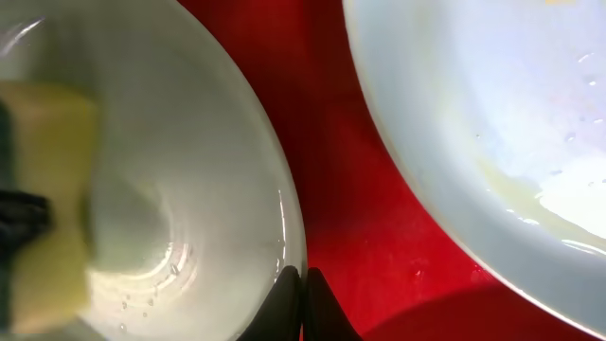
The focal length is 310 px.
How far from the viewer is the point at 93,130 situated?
0.405ft

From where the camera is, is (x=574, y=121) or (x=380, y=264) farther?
(x=380, y=264)

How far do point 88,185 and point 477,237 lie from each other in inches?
5.69

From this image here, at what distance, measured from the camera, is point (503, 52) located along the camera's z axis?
0.249ft

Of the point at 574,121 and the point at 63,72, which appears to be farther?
the point at 63,72

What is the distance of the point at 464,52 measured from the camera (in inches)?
3.04

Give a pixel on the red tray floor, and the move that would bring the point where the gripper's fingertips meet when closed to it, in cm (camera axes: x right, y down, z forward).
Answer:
(342, 170), offset (1.4, -3.4, 0.8)

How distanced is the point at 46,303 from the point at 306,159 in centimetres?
11.2

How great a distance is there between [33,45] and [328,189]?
5.33 inches

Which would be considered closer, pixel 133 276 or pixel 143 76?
pixel 143 76

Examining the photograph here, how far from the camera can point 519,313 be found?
0.095 metres

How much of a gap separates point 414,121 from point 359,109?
0.081 ft

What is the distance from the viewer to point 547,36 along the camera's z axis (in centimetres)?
7.3

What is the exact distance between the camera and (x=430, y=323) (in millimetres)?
105

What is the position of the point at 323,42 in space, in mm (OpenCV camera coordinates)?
(7, -40, 96)

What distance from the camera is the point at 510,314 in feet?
0.315

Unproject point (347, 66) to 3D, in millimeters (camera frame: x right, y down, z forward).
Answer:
(15, -32, 96)

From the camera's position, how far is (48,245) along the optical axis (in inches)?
4.51
